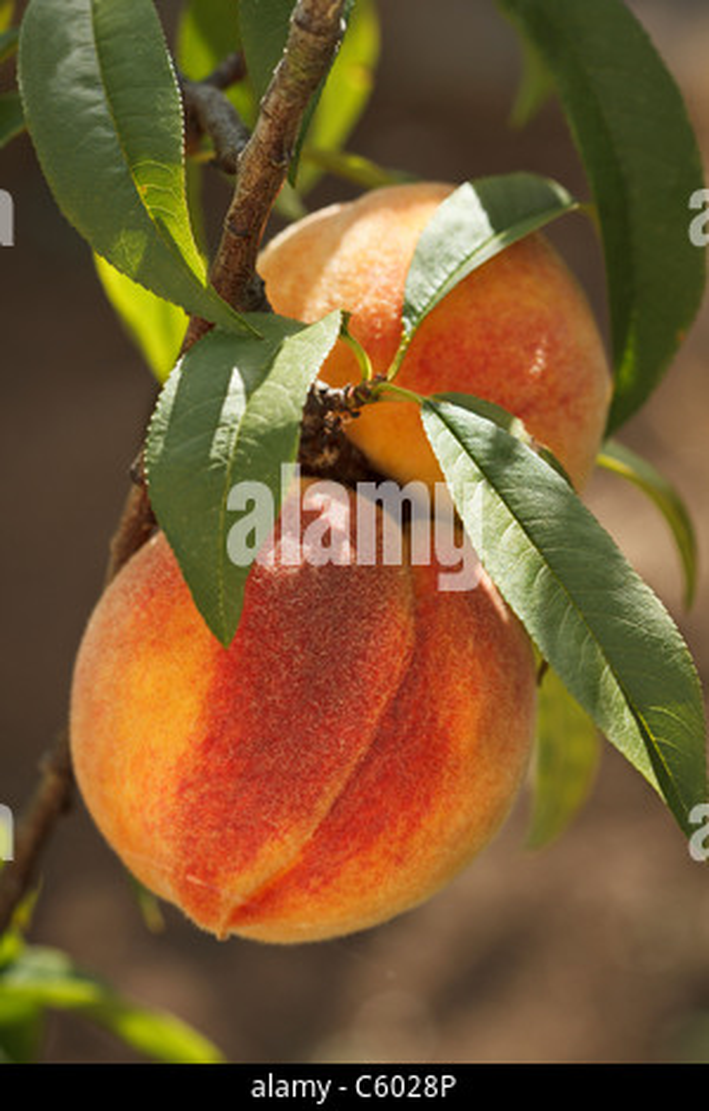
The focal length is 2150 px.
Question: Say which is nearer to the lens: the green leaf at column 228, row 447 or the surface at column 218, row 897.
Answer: the green leaf at column 228, row 447

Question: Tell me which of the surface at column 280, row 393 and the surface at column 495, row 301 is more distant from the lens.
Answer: the surface at column 495, row 301

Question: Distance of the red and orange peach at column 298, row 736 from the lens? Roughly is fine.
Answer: 360 millimetres

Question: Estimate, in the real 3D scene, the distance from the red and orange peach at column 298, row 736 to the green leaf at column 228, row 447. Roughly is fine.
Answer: 64 millimetres

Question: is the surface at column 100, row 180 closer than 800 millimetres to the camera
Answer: yes

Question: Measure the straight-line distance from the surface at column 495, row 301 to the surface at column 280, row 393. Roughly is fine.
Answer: 85 millimetres

